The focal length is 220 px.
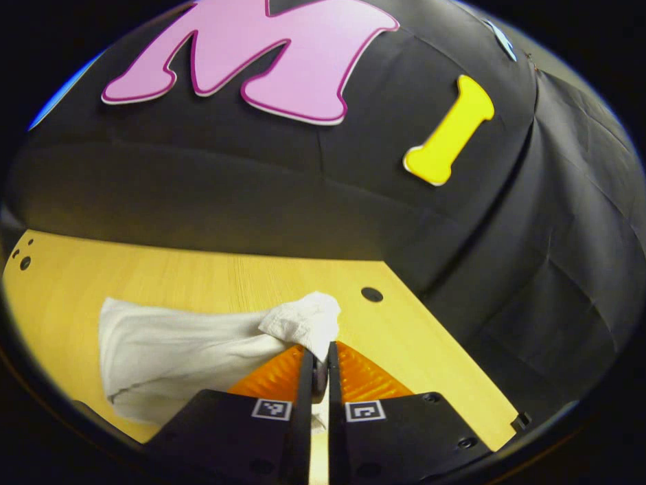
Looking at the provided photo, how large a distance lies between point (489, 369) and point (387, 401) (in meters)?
0.835

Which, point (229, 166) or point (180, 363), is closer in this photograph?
point (180, 363)

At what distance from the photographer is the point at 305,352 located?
0.116m

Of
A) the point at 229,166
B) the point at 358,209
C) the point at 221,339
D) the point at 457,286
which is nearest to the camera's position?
the point at 221,339

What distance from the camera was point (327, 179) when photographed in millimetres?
335

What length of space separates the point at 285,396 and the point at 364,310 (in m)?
0.350

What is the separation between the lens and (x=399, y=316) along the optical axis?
16.06 inches

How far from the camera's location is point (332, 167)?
0.322 m

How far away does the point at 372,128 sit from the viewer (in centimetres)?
28.5

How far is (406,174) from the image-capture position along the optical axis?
1.176 feet

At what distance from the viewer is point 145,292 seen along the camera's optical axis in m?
0.256

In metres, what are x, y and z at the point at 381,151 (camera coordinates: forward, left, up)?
(0.310, -0.091, 0.163)

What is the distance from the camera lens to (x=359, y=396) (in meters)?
0.070

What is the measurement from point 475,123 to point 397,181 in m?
0.232

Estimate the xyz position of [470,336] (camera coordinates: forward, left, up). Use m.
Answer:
(0.584, -0.525, -0.380)

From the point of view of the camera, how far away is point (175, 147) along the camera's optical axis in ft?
0.706

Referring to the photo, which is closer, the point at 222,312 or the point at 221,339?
the point at 221,339

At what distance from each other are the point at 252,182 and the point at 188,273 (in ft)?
0.690

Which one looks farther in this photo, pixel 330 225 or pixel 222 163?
pixel 330 225

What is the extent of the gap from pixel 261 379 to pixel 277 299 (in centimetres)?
27.5

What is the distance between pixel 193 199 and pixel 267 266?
203 mm

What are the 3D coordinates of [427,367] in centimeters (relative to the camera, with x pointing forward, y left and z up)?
(30.0, -18.6, -25.2)

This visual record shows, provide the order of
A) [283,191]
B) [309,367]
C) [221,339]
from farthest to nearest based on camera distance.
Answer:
[283,191] → [221,339] → [309,367]
